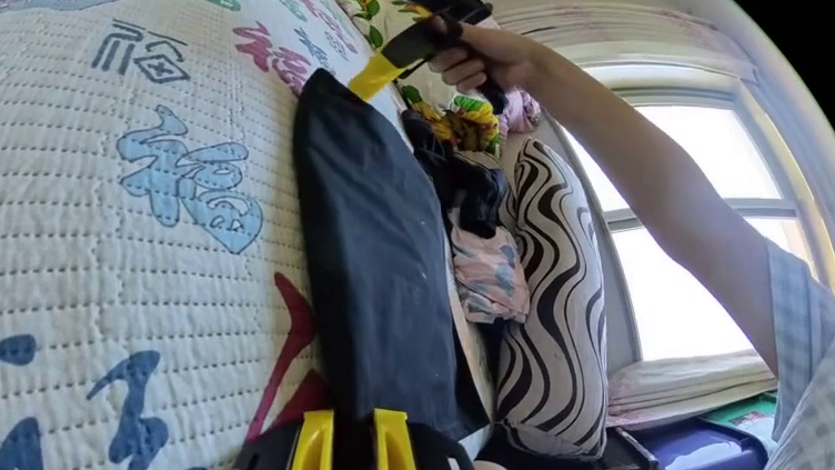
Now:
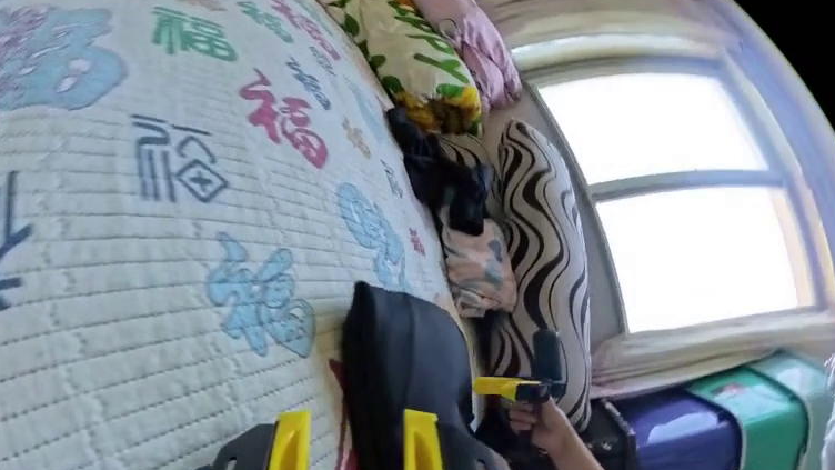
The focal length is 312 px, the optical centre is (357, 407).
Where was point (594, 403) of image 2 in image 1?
[610, 432]
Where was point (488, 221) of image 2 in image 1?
[501, 229]
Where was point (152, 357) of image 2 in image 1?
[20, 186]
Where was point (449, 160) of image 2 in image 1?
[461, 161]
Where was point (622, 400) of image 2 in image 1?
[638, 430]
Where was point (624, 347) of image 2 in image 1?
[640, 375]
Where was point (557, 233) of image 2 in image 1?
[574, 244]
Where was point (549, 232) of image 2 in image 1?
[564, 243]
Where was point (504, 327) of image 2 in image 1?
[515, 338]
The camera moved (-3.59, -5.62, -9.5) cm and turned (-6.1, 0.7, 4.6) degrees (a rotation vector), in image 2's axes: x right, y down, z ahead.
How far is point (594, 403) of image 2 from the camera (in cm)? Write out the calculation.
In image 1: (610, 432)
Lens distortion: too large to triangulate
Estimated depth ~ 96.4 cm
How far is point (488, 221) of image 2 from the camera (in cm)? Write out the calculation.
In image 1: (501, 229)
Lens distortion: too large to triangulate
Estimated depth ~ 75.9 cm
